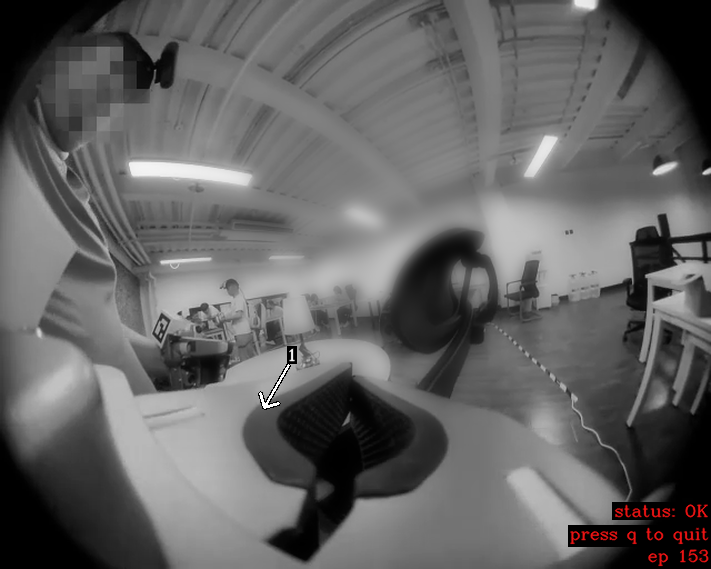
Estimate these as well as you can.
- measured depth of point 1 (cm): 5.2
